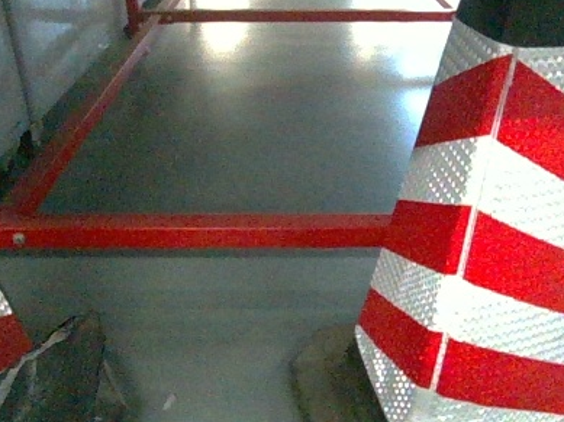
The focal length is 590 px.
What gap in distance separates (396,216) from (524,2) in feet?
0.807

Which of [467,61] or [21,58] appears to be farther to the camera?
[21,58]

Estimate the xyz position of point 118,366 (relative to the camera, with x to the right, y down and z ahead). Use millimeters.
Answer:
(-236, 224, 853)

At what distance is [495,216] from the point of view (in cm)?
48.2

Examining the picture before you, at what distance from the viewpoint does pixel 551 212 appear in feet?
1.666

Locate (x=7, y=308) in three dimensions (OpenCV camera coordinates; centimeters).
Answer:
(-20.0, 7.1, 43.2)

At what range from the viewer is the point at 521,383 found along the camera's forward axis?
55.2cm

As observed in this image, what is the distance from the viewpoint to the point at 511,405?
0.558m

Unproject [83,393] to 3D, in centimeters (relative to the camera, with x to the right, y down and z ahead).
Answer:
(-3.0, 2.8, 8.9)

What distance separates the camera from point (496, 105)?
1.525ft

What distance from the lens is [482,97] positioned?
47.2 cm

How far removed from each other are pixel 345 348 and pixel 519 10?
1.442 ft

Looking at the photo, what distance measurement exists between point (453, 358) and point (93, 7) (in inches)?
62.44

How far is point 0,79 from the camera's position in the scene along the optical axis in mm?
1192

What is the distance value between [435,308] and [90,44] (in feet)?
4.924

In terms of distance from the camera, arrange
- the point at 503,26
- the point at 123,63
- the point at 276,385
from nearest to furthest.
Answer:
the point at 503,26 < the point at 276,385 < the point at 123,63

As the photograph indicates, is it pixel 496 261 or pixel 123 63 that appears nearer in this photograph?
pixel 496 261

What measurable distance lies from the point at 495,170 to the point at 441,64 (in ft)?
0.399

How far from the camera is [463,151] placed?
49.8 cm

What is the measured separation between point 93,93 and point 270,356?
2.810 feet

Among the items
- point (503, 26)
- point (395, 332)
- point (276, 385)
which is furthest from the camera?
point (276, 385)

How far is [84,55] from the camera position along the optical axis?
1.674 metres
